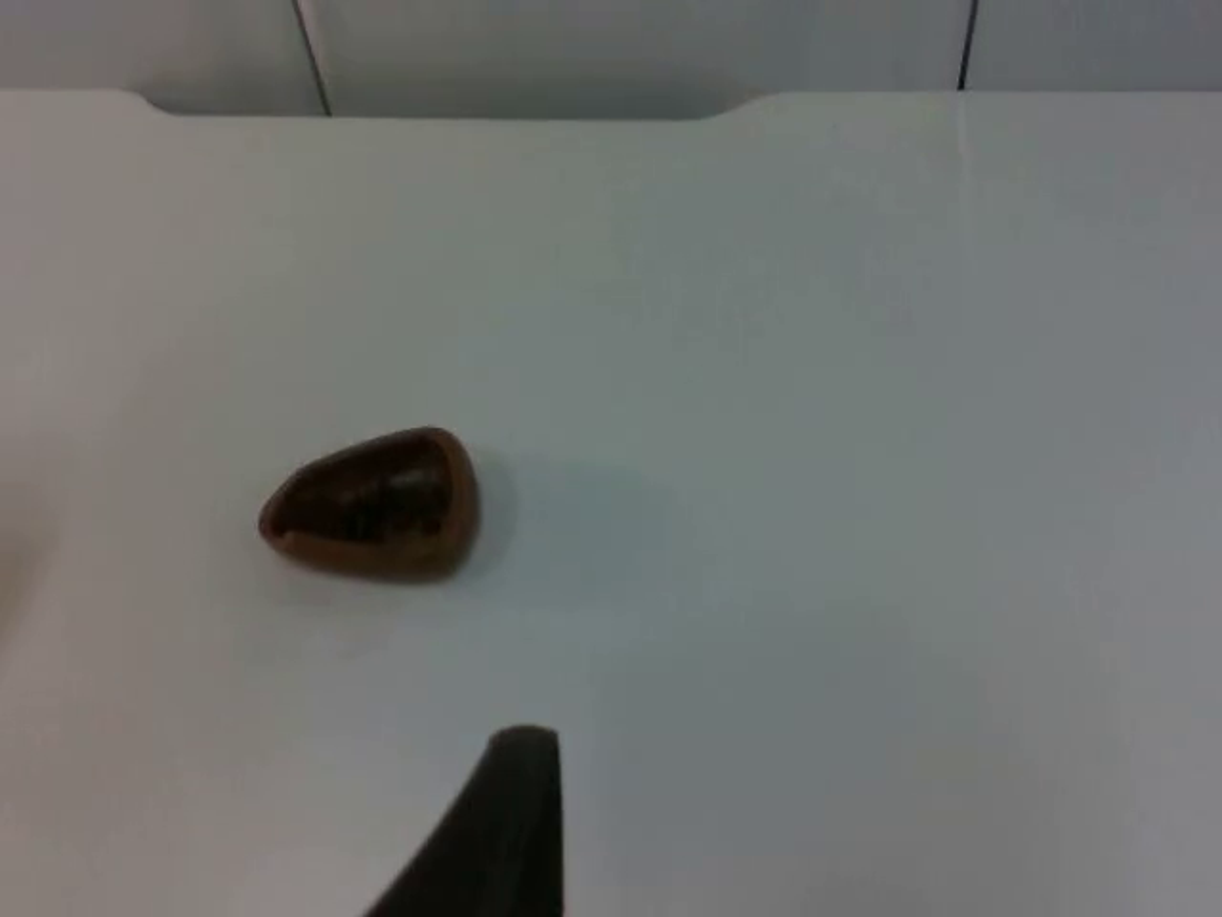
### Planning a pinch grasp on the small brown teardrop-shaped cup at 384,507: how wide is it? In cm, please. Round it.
9 cm

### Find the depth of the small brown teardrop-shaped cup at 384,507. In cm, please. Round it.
52 cm

